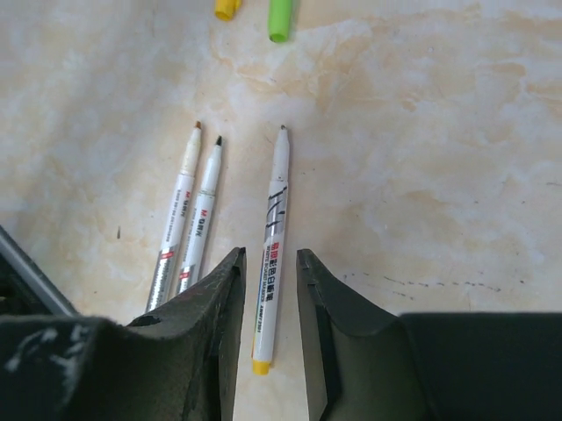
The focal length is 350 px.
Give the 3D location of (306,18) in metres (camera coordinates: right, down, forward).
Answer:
(0.015, -0.110, 0.192)

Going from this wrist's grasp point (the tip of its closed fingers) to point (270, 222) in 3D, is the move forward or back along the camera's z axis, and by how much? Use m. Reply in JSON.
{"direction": "forward", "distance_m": 0.036}

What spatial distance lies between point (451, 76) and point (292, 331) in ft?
0.488

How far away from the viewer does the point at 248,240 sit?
192 mm

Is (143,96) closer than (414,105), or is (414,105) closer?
(414,105)

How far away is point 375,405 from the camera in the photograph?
49 mm

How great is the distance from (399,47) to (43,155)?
0.256 meters

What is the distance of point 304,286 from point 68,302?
20.1cm

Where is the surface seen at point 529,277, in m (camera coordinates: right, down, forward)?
(0.106, 0.028, 0.145)

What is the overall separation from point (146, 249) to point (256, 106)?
0.111 m

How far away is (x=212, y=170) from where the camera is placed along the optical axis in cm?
19.7

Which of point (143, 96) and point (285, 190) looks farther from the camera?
point (143, 96)

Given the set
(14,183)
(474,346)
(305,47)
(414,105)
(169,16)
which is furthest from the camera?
(14,183)

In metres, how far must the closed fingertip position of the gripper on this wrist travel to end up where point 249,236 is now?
0.045

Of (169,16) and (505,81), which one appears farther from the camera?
(169,16)

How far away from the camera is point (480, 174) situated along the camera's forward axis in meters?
0.155

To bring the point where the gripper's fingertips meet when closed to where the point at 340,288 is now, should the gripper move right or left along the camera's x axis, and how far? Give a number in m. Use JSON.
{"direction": "right", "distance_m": 0.021}

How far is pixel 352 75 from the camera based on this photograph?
18.0 centimetres

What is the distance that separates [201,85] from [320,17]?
0.080 metres

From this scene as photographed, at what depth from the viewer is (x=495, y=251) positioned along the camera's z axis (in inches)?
5.93

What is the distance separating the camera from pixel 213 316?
0.274 feet

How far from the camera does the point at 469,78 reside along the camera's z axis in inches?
6.33

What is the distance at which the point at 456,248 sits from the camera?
156 mm

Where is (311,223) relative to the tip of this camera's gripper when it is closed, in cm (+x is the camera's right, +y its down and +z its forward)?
(2.0, -1.5, 3.2)

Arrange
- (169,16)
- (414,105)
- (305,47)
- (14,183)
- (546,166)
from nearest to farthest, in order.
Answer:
(546,166), (414,105), (305,47), (169,16), (14,183)

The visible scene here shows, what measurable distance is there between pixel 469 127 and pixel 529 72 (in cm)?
3.4

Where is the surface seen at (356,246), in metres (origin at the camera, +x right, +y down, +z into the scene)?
(0.038, 0.017, 0.171)
